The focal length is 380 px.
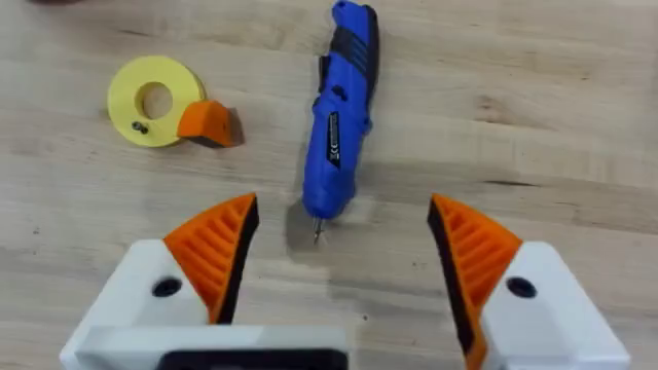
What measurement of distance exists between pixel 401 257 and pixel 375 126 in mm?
134

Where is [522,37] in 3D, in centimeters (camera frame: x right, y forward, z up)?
(19.3, 38.3, 14.5)

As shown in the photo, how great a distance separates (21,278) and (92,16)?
0.884 feet

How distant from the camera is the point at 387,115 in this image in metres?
0.379

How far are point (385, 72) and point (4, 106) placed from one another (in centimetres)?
38.1

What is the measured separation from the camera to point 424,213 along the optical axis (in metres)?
0.377

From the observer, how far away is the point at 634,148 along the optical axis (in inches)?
15.02

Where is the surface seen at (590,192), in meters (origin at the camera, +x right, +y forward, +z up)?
(0.260, 0.380, -0.014)

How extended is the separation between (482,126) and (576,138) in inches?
3.78

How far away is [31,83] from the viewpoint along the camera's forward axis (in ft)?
1.230

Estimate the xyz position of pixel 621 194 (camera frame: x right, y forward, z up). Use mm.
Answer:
(292, 380, -16)

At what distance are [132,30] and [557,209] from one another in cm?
46.5

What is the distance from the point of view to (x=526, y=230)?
379 millimetres

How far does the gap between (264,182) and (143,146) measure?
0.414 feet

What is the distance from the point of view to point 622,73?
1.257 ft

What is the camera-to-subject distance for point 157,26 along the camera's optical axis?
1.241 feet

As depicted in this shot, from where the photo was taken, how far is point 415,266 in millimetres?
376

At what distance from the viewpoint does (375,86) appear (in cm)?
37.6
